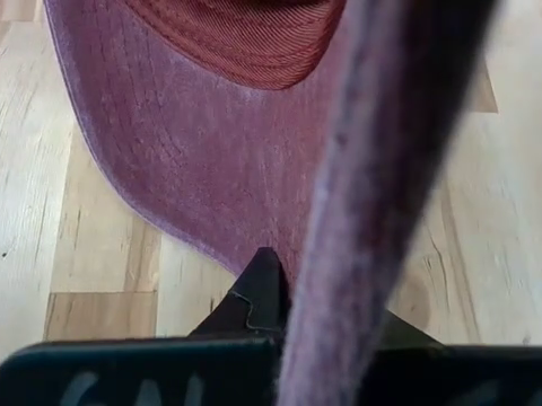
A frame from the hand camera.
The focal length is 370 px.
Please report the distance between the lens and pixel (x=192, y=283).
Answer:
6.1 inches
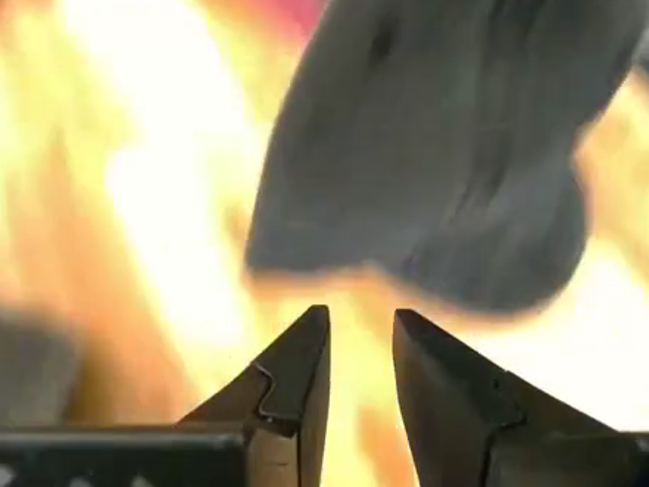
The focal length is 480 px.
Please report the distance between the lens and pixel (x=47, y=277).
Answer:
9.1 inches
